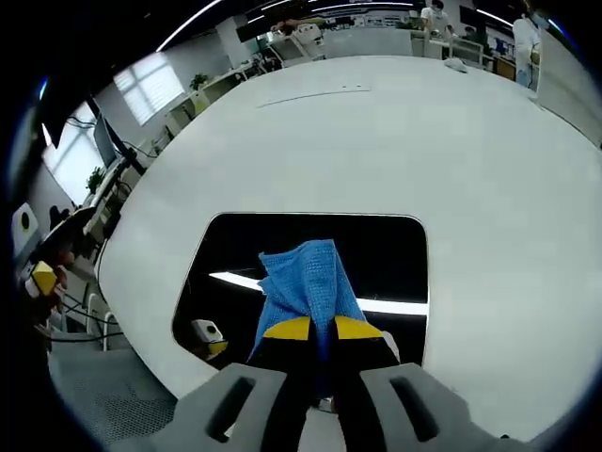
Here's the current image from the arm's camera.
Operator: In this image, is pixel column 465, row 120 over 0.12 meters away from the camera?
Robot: yes
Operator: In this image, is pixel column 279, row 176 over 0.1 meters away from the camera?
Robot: yes
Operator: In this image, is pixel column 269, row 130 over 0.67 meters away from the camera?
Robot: no
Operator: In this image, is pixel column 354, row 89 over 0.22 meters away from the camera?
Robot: yes
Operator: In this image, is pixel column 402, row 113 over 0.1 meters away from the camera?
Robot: yes
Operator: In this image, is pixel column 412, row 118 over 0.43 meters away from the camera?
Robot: no
